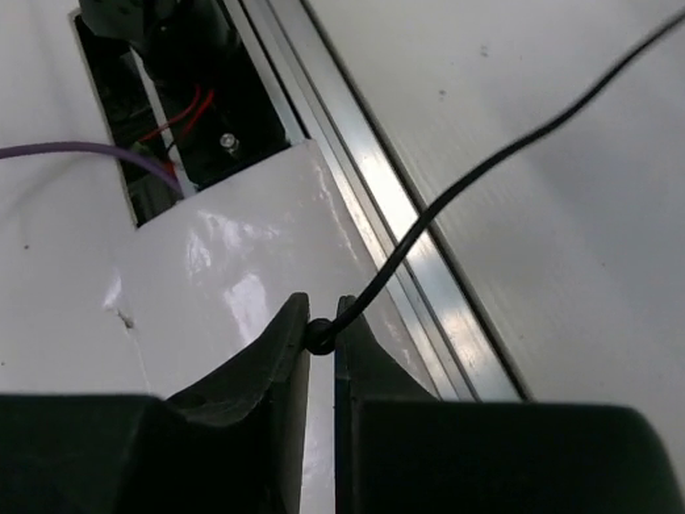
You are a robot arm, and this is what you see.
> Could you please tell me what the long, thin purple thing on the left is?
A purple cable or wire.
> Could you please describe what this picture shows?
A dark two-fingered gripper holds a black cable above a pale surface with a silvery metal strip, near a rectangular opening that has red and purple wires in or around it.
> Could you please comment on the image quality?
The image is somewhat soft and grainy, with bright reflections on the shiny surfaces.
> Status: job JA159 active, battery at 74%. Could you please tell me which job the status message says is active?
The active job is JA159.
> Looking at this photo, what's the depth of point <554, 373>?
26.9 cm
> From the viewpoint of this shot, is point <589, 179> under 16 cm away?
no
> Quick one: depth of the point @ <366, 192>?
31.8 cm
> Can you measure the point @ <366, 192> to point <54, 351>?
21.7 cm
